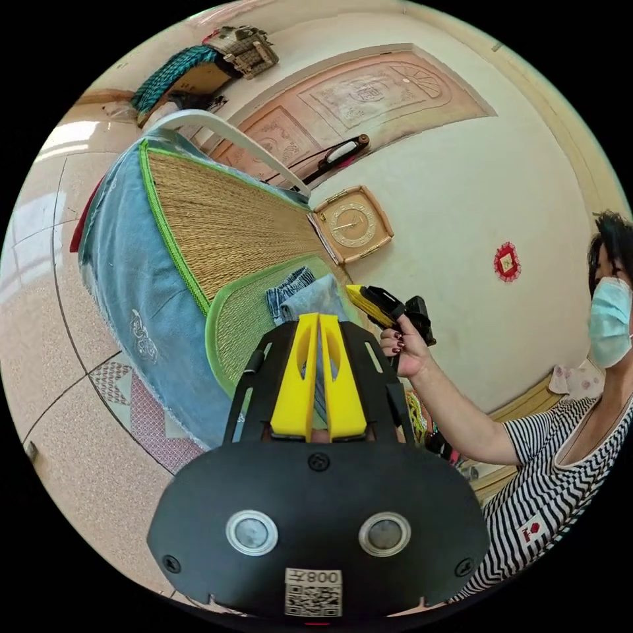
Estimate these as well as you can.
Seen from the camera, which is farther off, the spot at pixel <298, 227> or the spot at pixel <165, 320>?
The spot at pixel <298, 227>.
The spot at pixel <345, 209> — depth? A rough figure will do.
97 cm.
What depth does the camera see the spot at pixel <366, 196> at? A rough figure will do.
92 cm.
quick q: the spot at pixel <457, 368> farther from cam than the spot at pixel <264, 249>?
Yes.
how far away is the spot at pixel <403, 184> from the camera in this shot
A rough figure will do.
88 cm.
